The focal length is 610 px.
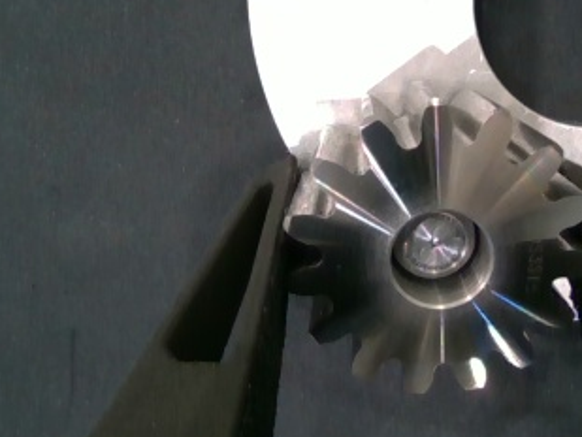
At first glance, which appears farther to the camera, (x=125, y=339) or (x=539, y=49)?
(x=125, y=339)

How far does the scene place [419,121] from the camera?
9.9 cm

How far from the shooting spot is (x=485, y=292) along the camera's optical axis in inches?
3.86

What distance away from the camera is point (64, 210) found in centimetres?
14.5

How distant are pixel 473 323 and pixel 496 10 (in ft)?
0.212

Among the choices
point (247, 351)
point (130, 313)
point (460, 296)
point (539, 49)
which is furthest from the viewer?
point (130, 313)

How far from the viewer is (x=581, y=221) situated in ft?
0.324

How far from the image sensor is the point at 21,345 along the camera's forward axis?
0.157m

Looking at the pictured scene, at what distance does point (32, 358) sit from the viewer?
0.517 feet

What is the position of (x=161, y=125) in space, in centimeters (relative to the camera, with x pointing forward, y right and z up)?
(13.7, -2.7, 2.0)

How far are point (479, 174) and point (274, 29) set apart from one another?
52 mm

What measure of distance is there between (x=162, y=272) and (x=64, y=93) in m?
0.045

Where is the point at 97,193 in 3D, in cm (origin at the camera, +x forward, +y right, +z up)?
(14.3, -4.3, 0.6)

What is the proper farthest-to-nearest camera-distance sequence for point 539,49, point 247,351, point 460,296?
point 539,49, point 460,296, point 247,351

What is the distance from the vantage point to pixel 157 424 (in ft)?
0.238

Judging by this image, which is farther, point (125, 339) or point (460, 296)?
point (125, 339)

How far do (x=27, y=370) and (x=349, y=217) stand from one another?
101 mm

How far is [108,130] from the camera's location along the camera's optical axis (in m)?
0.139

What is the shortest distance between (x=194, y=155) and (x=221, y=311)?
0.056 metres

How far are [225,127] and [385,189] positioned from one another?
0.050m

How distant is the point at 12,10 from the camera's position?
0.134m

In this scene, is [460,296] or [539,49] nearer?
[460,296]

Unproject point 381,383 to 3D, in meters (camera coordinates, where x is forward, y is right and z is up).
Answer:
(0.152, 0.023, -0.041)
